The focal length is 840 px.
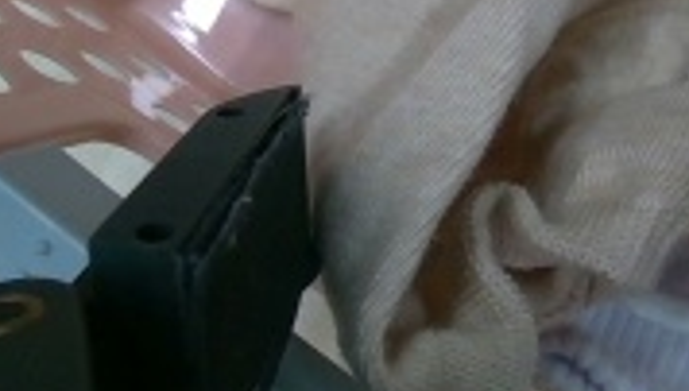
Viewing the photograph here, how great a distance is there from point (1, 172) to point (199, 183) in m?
0.034

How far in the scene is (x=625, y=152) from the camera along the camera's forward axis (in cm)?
9.7

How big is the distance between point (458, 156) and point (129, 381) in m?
0.038

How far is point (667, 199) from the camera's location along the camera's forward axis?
9.5 cm

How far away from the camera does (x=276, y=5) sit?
0.570 feet

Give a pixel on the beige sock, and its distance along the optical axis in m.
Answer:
[582, 164], 0.098 m

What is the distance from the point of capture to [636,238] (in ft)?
0.310

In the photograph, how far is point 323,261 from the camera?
99mm

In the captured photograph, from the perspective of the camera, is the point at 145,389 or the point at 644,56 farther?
the point at 644,56

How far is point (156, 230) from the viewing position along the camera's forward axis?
0.242 ft

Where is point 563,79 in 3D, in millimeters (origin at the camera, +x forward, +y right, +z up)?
(114, 31, 16)

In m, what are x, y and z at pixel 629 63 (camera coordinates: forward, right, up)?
(0.108, 0.038, 0.018)

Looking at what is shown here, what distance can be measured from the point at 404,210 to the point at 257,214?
0.017m

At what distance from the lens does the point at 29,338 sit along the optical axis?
0.219ft

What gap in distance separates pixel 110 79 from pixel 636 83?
8.5 centimetres

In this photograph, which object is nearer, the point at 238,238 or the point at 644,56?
the point at 238,238

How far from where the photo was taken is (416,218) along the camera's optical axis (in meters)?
0.089
